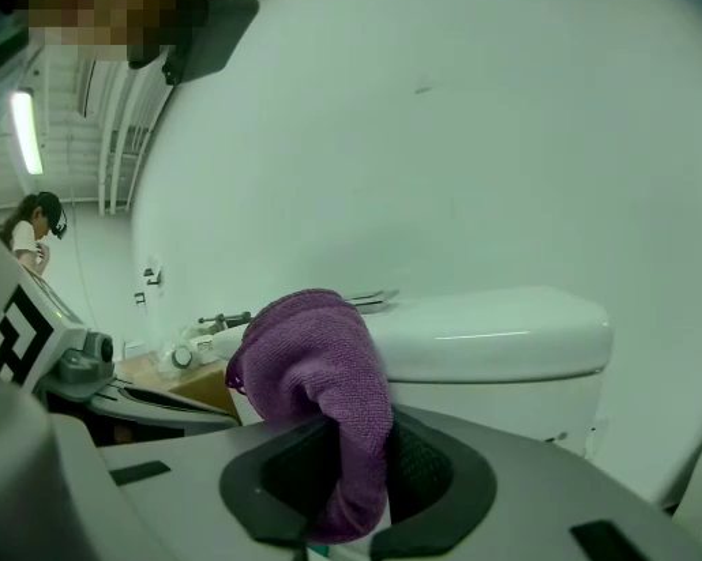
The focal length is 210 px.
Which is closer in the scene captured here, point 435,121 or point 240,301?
point 435,121

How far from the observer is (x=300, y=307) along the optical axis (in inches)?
4.29

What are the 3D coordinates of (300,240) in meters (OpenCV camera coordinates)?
(-0.105, -0.085, 0.427)

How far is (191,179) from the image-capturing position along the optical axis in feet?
2.523

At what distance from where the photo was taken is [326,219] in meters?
0.385

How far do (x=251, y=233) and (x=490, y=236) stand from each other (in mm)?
532

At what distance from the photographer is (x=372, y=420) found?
7.7 cm

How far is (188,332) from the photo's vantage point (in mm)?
510

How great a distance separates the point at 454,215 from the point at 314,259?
10.43 inches

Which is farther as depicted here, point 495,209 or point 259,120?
point 259,120

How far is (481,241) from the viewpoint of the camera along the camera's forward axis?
249mm

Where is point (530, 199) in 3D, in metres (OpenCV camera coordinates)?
(0.232, -0.113, 0.209)

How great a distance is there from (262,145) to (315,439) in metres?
0.630

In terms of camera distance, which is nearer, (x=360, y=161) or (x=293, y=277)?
(x=360, y=161)

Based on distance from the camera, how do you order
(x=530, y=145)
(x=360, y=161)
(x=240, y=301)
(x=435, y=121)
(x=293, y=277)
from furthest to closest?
(x=240, y=301) → (x=293, y=277) → (x=360, y=161) → (x=435, y=121) → (x=530, y=145)

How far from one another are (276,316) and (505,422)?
14.7 centimetres

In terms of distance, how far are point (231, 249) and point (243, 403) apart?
19.90 inches

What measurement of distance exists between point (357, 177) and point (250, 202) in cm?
33.2

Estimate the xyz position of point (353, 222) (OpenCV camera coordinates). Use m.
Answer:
(0.004, -0.101, 0.354)

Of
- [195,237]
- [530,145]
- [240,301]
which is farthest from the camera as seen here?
[195,237]

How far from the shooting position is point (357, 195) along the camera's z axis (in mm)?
346

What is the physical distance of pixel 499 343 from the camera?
8.4cm

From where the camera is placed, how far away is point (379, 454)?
7.3 cm
